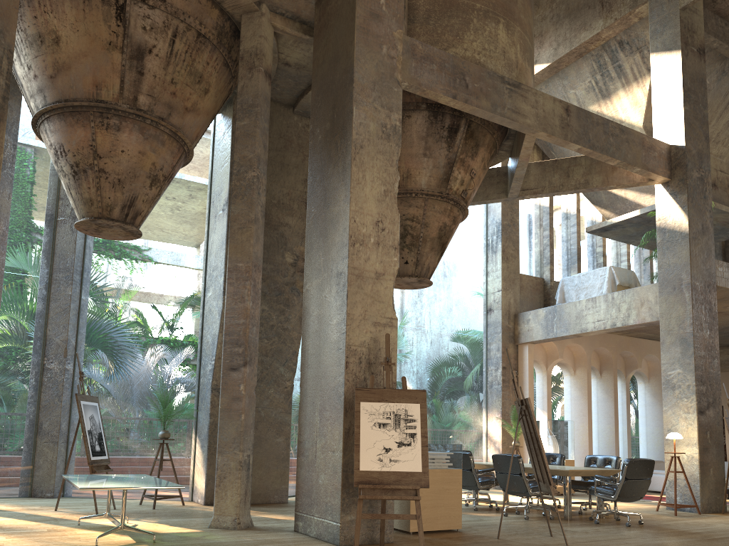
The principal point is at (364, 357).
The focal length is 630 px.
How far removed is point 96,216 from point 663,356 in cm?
919

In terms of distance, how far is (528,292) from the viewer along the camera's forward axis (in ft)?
49.5

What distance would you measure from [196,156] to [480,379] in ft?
98.6

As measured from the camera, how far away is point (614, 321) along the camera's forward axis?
40.1 feet

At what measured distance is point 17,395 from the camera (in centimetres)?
3687

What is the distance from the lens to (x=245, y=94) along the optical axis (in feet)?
25.4

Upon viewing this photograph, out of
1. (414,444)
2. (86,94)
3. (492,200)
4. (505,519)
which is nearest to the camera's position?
(414,444)

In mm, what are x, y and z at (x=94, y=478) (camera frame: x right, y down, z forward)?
(-2891, 1300, 6694)

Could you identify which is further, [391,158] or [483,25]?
[483,25]

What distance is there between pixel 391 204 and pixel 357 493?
309 centimetres

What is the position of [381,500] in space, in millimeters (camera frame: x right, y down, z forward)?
(171, 1397, 6117)

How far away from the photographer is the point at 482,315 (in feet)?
199

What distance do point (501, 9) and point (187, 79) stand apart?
4.84m

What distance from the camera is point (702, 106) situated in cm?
1117

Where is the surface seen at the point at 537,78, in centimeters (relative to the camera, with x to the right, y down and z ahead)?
(398, -641, 1436)

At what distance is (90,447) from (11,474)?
28.8 m

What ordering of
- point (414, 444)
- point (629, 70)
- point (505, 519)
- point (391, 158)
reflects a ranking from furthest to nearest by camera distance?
point (629, 70)
point (505, 519)
point (391, 158)
point (414, 444)

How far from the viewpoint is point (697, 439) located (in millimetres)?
10155

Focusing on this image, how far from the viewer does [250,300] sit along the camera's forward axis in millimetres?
7368

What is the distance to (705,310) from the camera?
34.8ft

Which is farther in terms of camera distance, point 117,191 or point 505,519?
point 505,519

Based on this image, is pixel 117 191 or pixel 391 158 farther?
pixel 117 191

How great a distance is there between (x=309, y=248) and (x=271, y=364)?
120 inches
